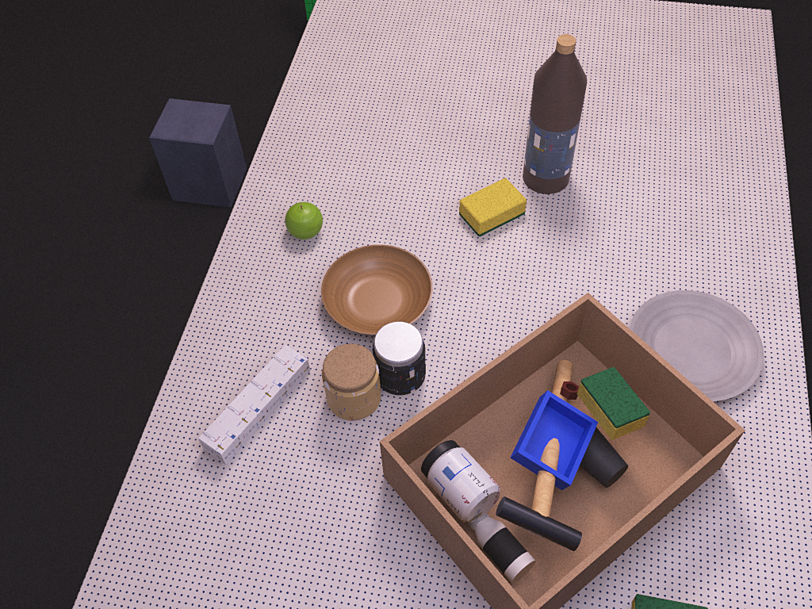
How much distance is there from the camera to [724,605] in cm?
114.6

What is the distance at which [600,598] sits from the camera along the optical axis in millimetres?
1157

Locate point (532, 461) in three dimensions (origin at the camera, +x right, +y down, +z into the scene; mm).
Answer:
(172, 213, 1156)

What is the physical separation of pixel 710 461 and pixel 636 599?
0.209 m

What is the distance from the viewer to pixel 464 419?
1.297m

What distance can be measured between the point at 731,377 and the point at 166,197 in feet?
6.108

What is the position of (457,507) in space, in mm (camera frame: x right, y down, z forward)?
(69, 272, 1145)

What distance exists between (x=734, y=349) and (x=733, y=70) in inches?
27.55

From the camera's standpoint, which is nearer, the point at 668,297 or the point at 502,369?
the point at 502,369

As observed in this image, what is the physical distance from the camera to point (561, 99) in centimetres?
139.9

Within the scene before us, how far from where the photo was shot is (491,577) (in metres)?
1.072

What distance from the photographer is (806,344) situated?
226.8 cm

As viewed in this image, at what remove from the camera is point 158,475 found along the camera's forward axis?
1.280 meters

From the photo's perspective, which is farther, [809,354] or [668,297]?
[809,354]

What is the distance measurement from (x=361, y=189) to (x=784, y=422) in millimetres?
829

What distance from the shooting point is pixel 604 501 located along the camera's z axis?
1233 millimetres

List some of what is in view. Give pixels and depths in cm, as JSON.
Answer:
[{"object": "sponge", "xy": [613, 403], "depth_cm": 119.0}, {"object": "bottle", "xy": [503, 548], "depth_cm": 115.3}]

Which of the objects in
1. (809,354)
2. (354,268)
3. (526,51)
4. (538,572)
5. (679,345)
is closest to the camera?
(538,572)
